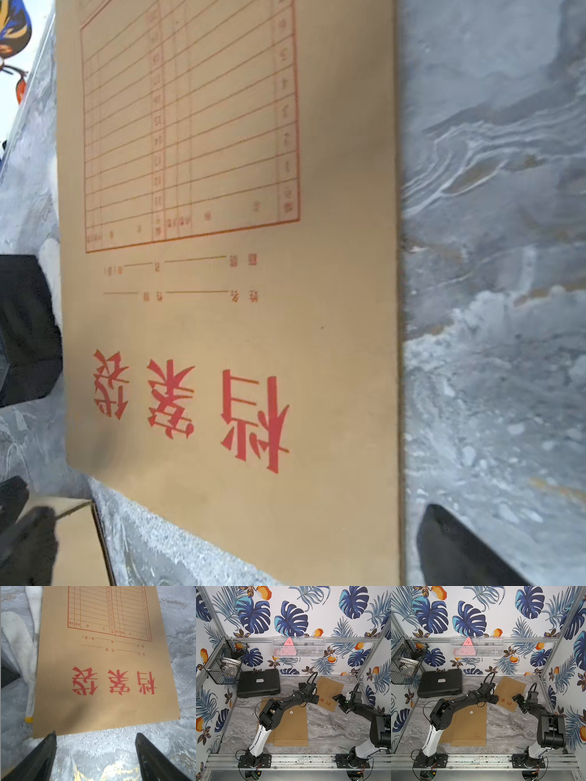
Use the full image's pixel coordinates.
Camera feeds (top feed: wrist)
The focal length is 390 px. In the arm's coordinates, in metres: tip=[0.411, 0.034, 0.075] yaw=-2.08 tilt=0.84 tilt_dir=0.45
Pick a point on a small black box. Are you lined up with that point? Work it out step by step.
Small black box: at (17, 329)
Going straight down, the gripper lands at: (359, 455)
Gap right in the image ~ -0.269 m
Gap up in the image ~ 0.029 m
Image right, in the arm's axes = (cos(yaw), sin(yaw)) = (cos(-2.08), sin(-2.08)) = (-0.487, -0.873)
Image up, in the arm's axes = (-sin(yaw), cos(yaw)) = (0.873, -0.487)
Move = gap right * image right + gap up * image up = -0.269 * (-0.487, -0.873) + 0.029 * (0.873, -0.487) = (0.156, 0.221) m
Target = tip + move = (0.411, 0.034) + (0.156, 0.221) = (0.567, 0.255) m
Length of the move = sqrt(0.156**2 + 0.221**2) = 0.271 m
Lined up (within 0.02 m)? 0.271 >= 0.02, so no
